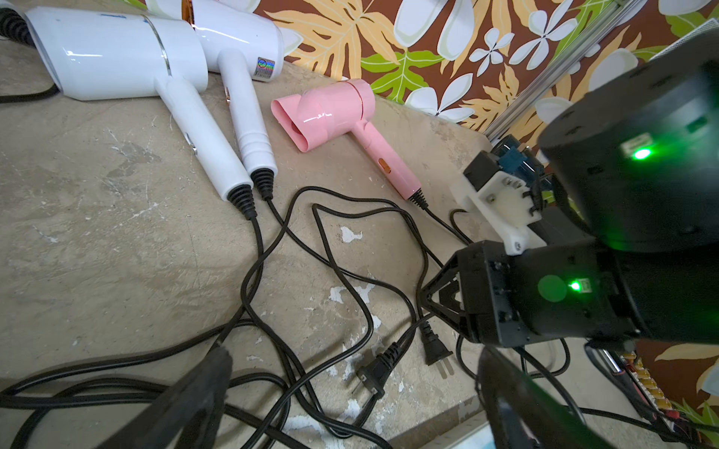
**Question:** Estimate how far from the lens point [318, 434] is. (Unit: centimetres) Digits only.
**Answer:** 19.3

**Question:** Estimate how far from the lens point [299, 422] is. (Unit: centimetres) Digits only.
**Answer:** 19.2

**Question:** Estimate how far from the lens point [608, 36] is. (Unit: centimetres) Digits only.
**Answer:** 57.7

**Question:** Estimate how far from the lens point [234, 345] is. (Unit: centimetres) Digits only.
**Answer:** 19.8

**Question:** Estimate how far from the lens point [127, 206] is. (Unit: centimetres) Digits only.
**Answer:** 21.3

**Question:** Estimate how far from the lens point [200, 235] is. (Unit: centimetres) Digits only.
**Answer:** 22.8

